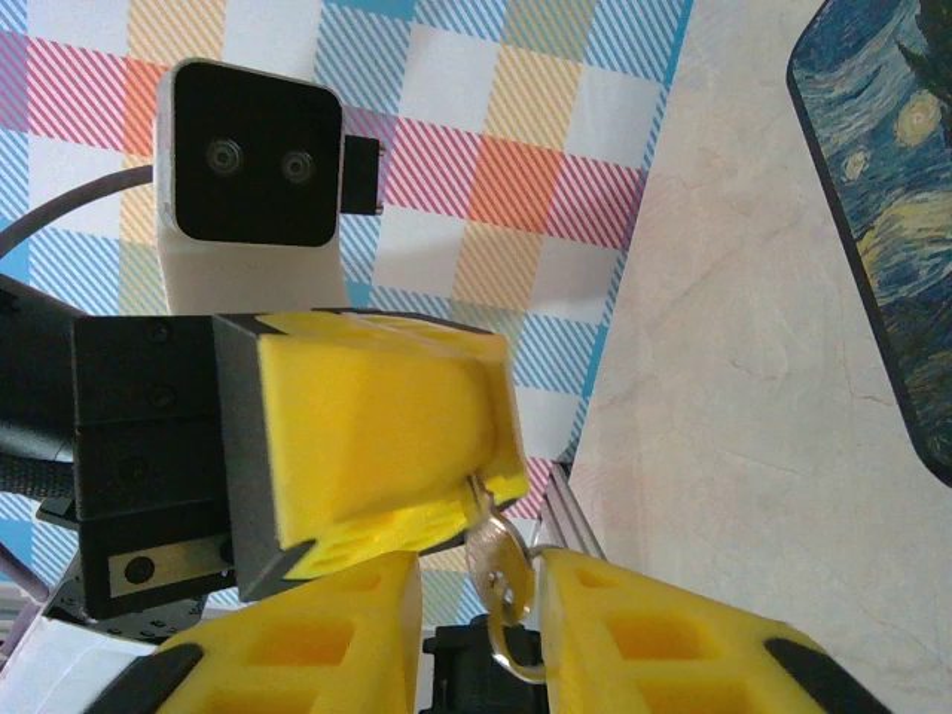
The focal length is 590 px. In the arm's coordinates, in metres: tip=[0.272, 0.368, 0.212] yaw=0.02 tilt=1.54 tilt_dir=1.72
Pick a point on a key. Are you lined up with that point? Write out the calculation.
Key: pixel (499, 577)
Spot straight below the gripper: (478, 579)
Error right in the picture: about 0.004 m
Error up in the picture: about -0.003 m
Picture right, in the arm's axes = (cos(yaw), sin(yaw)) = (cos(0.02), sin(0.02)) = (1.000, 0.020)
Picture up, in the arm's axes = (-sin(yaw), cos(yaw)) = (-0.020, 1.000)
Move = error right * picture right + error up * picture up = 0.004 * (1.000, 0.020) + (-0.003) * (-0.020, 1.000) = (0.004, -0.003) m
Goal = tip + move = (0.272, 0.368) + (0.004, -0.003) = (0.276, 0.365) m
Distance to move = sqrt(0.004^2 + (-0.003)^2) = 0.005 m
Lined up (within 0.02 m)? 0.005 < 0.02, so yes
